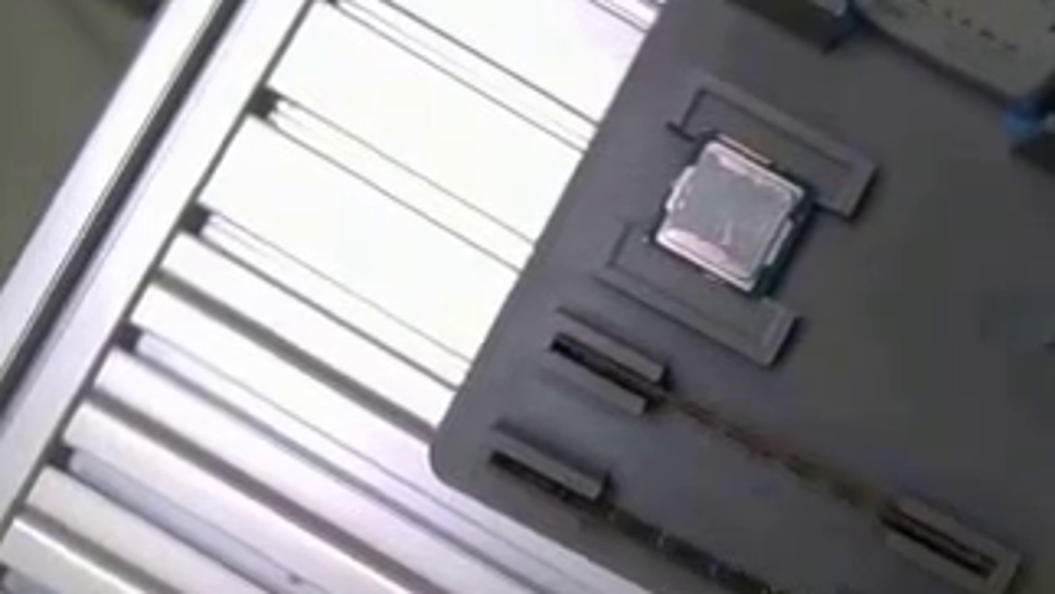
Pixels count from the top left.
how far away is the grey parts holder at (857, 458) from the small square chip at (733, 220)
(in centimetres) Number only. 7.6
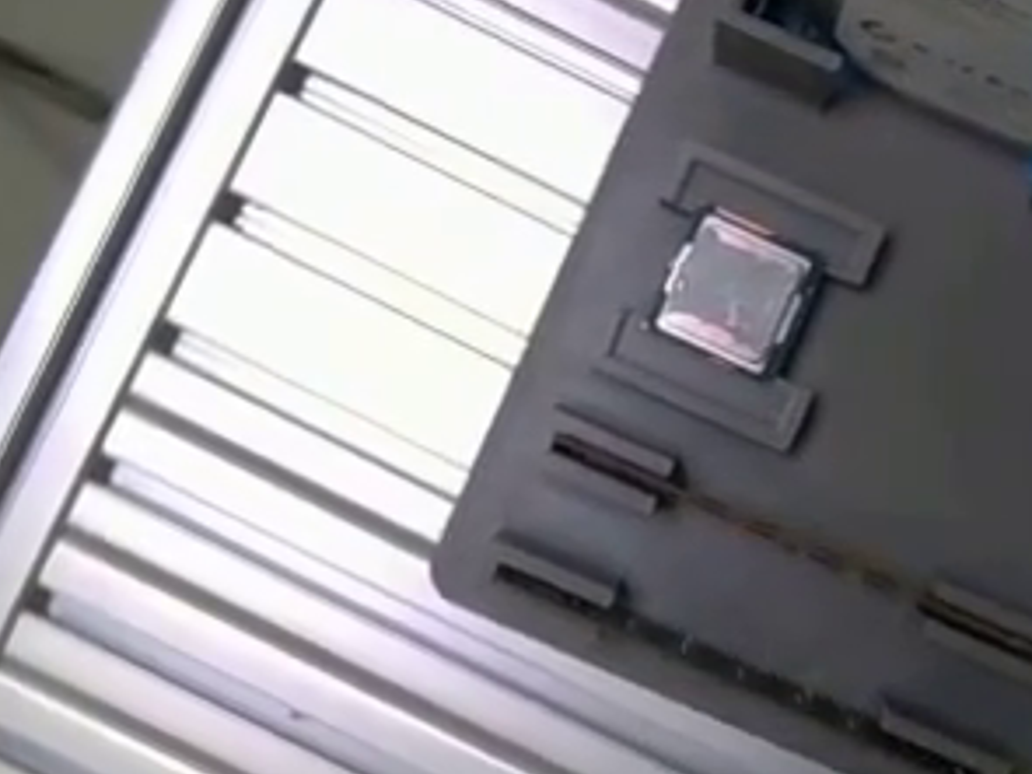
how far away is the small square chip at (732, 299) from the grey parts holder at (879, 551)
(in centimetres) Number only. 7.7
